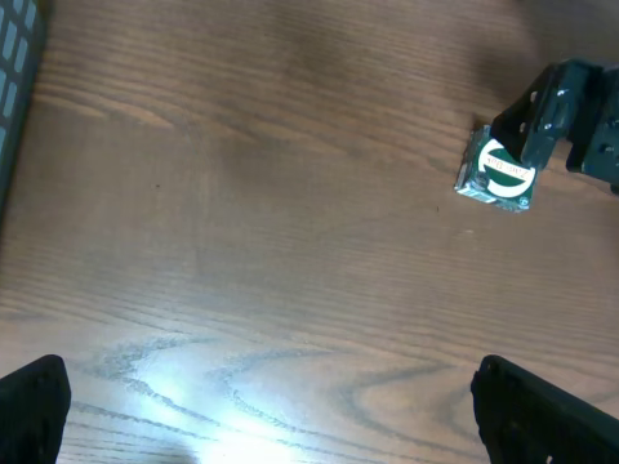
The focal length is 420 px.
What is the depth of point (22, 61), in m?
0.329
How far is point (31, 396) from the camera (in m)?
0.082
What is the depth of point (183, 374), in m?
0.371
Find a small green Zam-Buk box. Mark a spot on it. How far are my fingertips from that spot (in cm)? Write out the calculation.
Where the fingertips would meet: pixel (264, 380), depth ≈ 9.5 cm
Small green Zam-Buk box: pixel (494, 181), depth ≈ 38.0 cm
Forward = object depth - fingertip depth = 38.0 - 9.5 = 28.5 cm
Right of the fingertips ≈ 20.7 cm
Down from the fingertips ≈ -8.1 cm
Distance = √(forward² + right² + down²) = √(28.5² + 20.7² + (-8.1)²) = 36.1 cm
